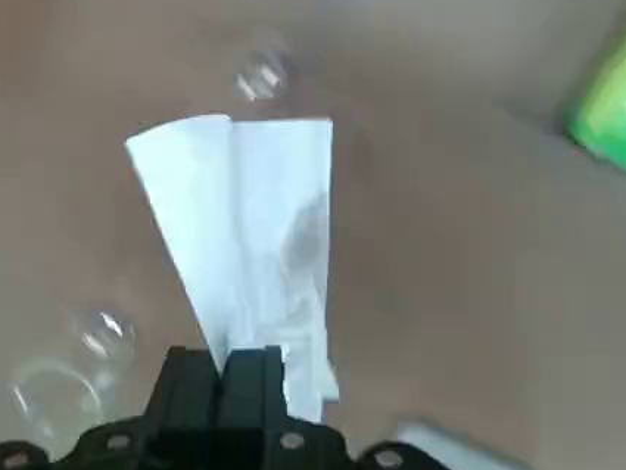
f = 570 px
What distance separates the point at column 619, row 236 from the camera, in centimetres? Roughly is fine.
45 centimetres from the camera.
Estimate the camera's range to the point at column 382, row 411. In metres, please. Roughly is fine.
Approximately 0.54 metres.
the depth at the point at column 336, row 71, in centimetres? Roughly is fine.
42 centimetres, roughly.
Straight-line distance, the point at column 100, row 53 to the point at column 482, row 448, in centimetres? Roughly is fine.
~48 centimetres
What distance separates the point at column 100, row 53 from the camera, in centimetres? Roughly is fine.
The point at column 100, row 53 sits about 43 centimetres away.
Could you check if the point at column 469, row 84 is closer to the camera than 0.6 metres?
Yes
